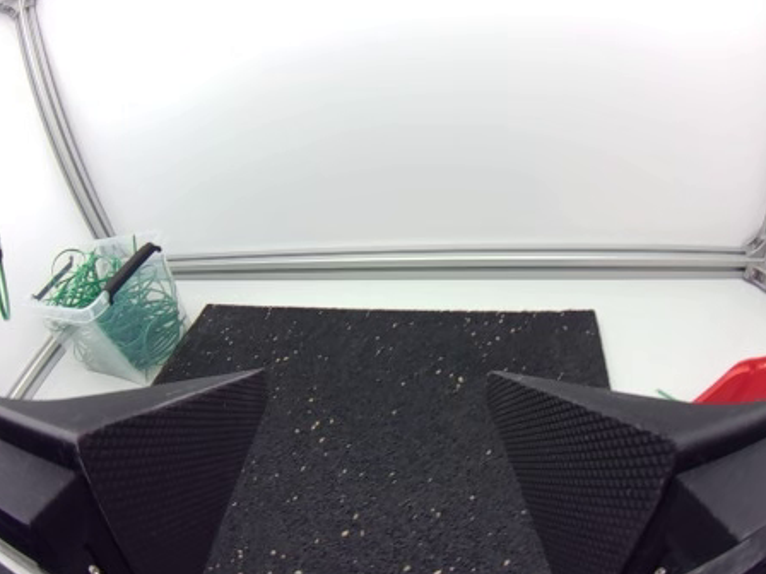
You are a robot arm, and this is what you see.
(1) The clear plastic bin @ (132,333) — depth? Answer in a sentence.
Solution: Seen from the camera, the clear plastic bin @ (132,333) lies at a depth of 46.4 cm.
